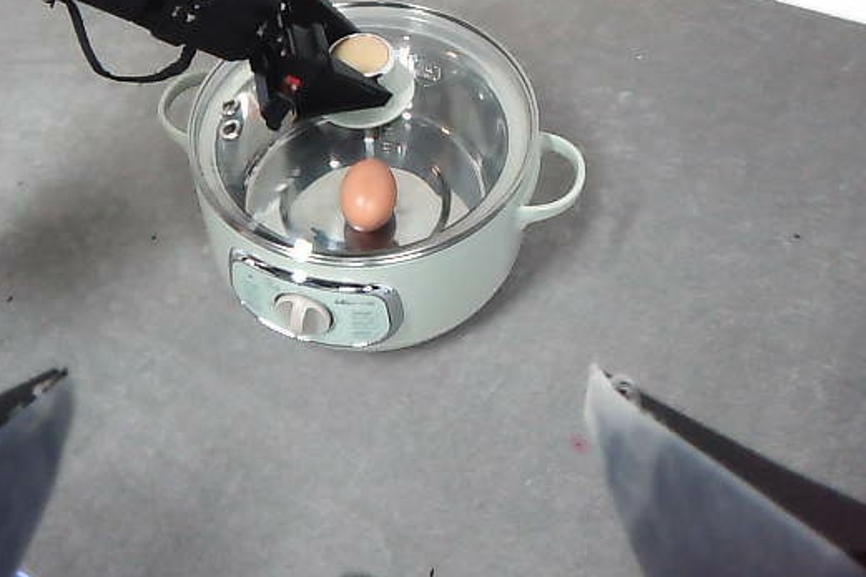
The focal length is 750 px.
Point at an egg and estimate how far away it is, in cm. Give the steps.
Pixel: (369, 183)
Opposite edges: (369, 158), (369, 231)
Apparent size = 231 - 158 = 73 px
Actual size ≈ 5.5 cm
Depth = focal length × actual size / apparent size = 750 × 5.5 / 73 = 56.5 cm
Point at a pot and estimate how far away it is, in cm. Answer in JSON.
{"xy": [464, 147], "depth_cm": 58.9}
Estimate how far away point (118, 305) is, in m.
0.603
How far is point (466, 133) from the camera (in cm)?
58.1
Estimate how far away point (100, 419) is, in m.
0.549
